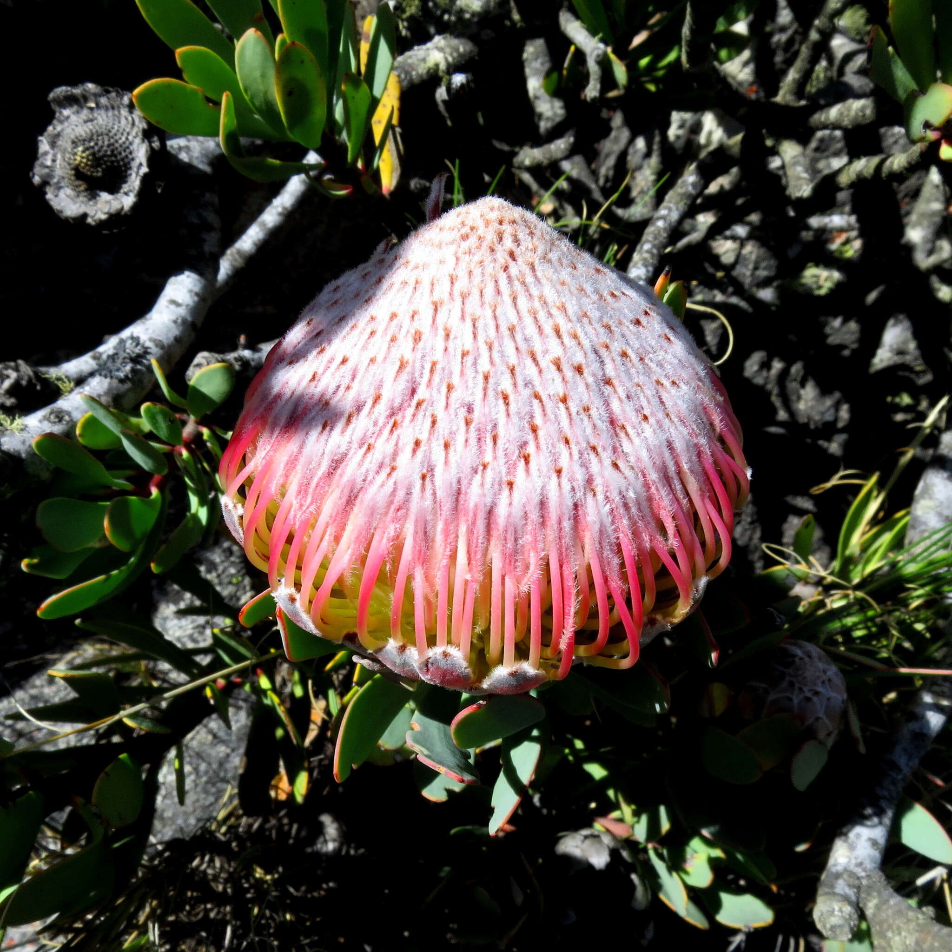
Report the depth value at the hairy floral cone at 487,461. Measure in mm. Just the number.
147

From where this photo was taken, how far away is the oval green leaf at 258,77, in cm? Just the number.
16.6

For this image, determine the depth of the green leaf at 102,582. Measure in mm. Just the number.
184

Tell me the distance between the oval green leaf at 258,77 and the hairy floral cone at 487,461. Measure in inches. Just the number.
3.5

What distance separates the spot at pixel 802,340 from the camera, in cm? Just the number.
26.9

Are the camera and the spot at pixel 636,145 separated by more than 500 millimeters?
Nope

